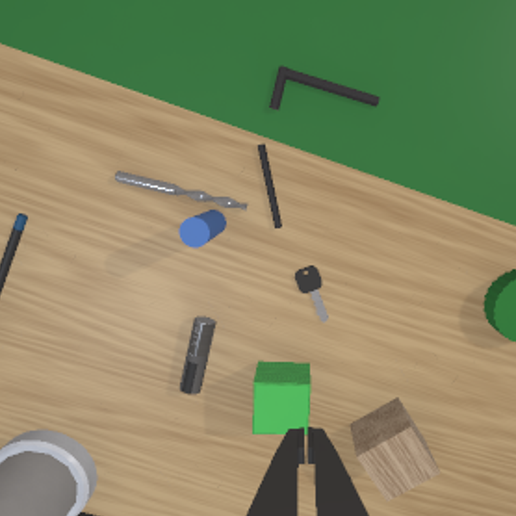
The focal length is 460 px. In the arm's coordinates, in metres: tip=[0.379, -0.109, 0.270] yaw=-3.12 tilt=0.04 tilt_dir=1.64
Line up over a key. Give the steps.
Key: at (312, 286)
Going straight down, the gripper lands at: (303, 292)
Error right in the picture: about 0.008 m
Error up in the picture: about 0.005 m
Picture right, in the arm's axes = (cos(yaw), sin(yaw)) = (cos(-3.12), sin(-3.12)) = (-1.000, -0.022)
Picture up, in the arm's axes = (-sin(yaw), cos(yaw)) = (0.022, -1.000)
Move = error right * picture right + error up * picture up = 0.008 * (-1.000, -0.022) + 0.005 * (0.022, -1.000) = (-0.008, -0.005) m
New position = tip + move = (0.379, -0.109) + (-0.008, -0.005) = (0.371, -0.114) m
Distance to move = sqrt((-0.008)^2 + (-0.005)^2) = 0.009 m
Already lined up (within 0.02 m)? 0.009 < 0.02, so yes
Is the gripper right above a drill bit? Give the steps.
Drill bit: at (175, 190)
Going straight down, the gripper lands at: (303, 292)
Error right in the picture: about -0.098 m
Error up in the picture: about 0.085 m
Picture right, in the arm's axes = (cos(yaw), sin(yaw)) = (cos(-3.12), sin(-3.12)) = (-1.000, -0.022)
Picture up, in the arm's axes = (-sin(yaw), cos(yaw)) = (0.022, -1.000)
Move = error right * picture right + error up * picture up = -0.098 * (-1.000, -0.022) + 0.085 * (0.022, -1.000) = (0.100, -0.083) m
New position = tip + move = (0.379, -0.109) + (0.100, -0.083) = (0.479, -0.192) m
Distance to move = sqrt(0.100^2 + (-0.083)^2) = 0.130 m
Lined up (within 0.02 m)? 0.130 >= 0.02, so no
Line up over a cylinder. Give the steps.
Cylinder: at (203, 229)
Going straight down, the gripper lands at: (303, 292)
Error right in the picture: about -0.066 m
Error up in the picture: about 0.061 m
Picture right, in the arm's axes = (cos(yaw), sin(yaw)) = (cos(-3.12), sin(-3.12)) = (-1.000, -0.022)
Picture up, in the arm's axes = (-sin(yaw), cos(yaw)) = (0.022, -1.000)
Move = error right * picture right + error up * picture up = -0.066 * (-1.000, -0.022) + 0.061 * (0.022, -1.000) = (0.067, -0.060) m
New position = tip + move = (0.379, -0.109) + (0.067, -0.060) = (0.446, -0.169) m
Distance to move = sqrt(0.067^2 + (-0.060)^2) = 0.090 m
Already lined up (within 0.02 m)? 0.090 >= 0.02, so no
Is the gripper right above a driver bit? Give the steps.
Driver bit: at (270, 186)
Going straight down, the gripper lands at: (303, 292)
Error right in the picture: about -0.025 m
Error up in the picture: about 0.088 m
Picture right, in the arm's axes = (cos(yaw), sin(yaw)) = (cos(-3.12), sin(-3.12)) = (-1.000, -0.022)
Picture up, in the arm's axes = (-sin(yaw), cos(yaw)) = (0.022, -1.000)
Move = error right * picture right + error up * picture up = -0.025 * (-1.000, -0.022) + 0.088 * (0.022, -1.000) = (0.027, -0.087) m
New position = tip + move = (0.379, -0.109) + (0.027, -0.087) = (0.406, -0.196) m
Distance to move = sqrt(0.027^2 + (-0.087)^2) = 0.091 m
Lined up (within 0.02 m)? 0.091 >= 0.02, so no
